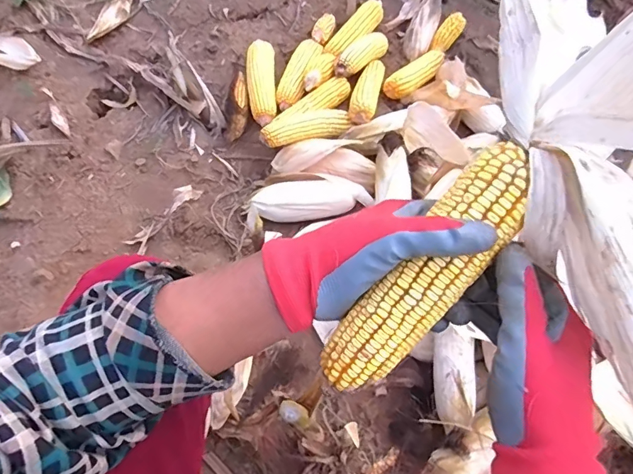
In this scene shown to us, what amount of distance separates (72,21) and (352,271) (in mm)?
1226

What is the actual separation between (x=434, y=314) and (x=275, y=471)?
1.702 feet

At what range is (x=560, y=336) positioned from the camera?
27.7cm

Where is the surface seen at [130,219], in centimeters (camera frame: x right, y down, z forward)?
(-36.8, -3.6, 88.3)

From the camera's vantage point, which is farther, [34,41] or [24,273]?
[34,41]

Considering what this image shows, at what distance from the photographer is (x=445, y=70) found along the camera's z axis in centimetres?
94.7

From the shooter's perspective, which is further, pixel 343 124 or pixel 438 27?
pixel 438 27

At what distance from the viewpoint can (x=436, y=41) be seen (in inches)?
40.83

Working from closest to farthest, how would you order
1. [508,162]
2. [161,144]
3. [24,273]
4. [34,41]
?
[508,162] < [24,273] < [161,144] < [34,41]

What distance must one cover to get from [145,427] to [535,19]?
39.9cm

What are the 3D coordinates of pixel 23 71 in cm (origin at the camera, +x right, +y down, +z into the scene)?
(-67.6, -38.2, 102.8)

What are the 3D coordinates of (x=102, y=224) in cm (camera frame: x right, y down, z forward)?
(-41.7, -2.4, 87.1)

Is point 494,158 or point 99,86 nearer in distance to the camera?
point 494,158

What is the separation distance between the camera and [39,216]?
2.860ft

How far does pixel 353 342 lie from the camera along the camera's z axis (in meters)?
0.293

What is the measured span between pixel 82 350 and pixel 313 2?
1.040 m

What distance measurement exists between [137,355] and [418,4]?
1093 mm

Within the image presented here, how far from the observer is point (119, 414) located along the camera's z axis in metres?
0.294

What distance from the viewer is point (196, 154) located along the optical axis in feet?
3.078

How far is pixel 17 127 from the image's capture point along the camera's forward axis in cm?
98.0

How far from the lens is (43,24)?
1.119 meters

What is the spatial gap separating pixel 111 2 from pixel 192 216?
704mm

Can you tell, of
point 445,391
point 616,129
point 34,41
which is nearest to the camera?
point 616,129
